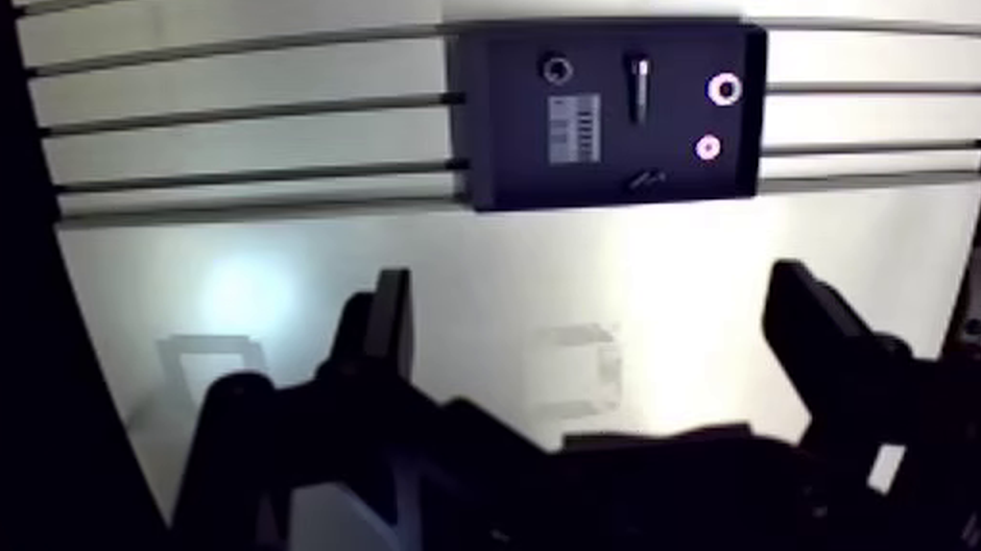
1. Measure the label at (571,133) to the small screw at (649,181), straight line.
about 7.0 centimeters
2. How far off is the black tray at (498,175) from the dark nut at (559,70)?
about 8.9 centimeters
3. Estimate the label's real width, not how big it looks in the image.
about 3.7 centimeters
